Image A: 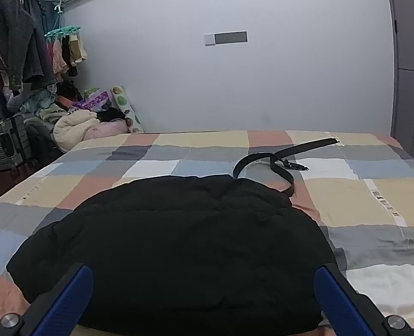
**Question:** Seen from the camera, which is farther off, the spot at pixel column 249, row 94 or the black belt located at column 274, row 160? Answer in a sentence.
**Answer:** The spot at pixel column 249, row 94 is the farther one.

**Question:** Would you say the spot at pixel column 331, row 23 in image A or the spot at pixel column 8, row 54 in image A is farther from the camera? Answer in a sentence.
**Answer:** My answer is the spot at pixel column 331, row 23 in image A.

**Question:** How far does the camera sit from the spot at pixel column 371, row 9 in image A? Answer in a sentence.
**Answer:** It's about 1.52m away.

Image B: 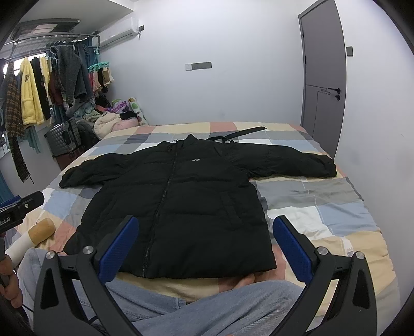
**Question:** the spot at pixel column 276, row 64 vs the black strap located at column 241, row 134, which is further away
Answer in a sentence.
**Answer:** That's the spot at pixel column 276, row 64.

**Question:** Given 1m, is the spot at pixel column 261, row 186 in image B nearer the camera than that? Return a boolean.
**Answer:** True

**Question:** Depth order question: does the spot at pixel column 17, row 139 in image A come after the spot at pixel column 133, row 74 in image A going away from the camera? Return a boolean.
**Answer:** False

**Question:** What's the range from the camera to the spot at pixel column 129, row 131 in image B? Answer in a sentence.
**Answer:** It's about 1.30m away.

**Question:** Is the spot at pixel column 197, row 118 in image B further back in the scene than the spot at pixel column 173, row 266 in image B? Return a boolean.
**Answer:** True

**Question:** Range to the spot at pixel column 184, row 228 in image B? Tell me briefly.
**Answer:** Estimated at 0.36m.

